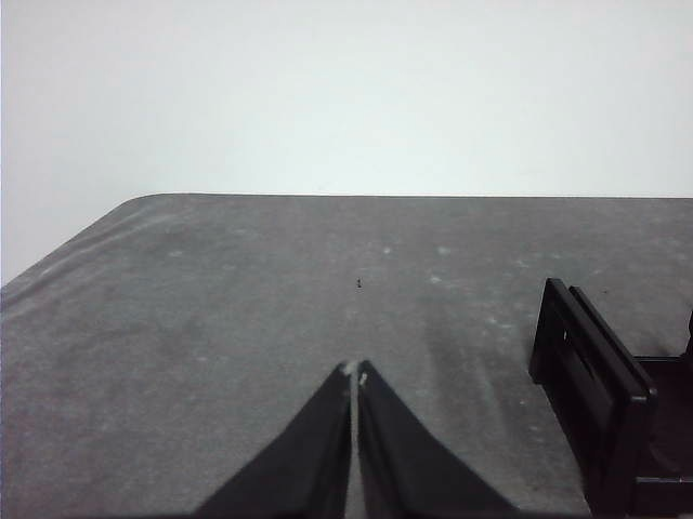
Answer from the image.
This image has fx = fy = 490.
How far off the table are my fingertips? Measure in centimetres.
The tips are 15.2 cm up.
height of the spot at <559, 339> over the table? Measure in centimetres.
Its height is 5.0 cm.
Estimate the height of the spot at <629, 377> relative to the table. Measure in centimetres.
Its height is 7.9 cm.
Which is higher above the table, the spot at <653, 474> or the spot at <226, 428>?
The spot at <653, 474> is higher.
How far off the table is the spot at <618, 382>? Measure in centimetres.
Its height is 7.7 cm.
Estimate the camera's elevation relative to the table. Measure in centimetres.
It's 23.1 cm up.
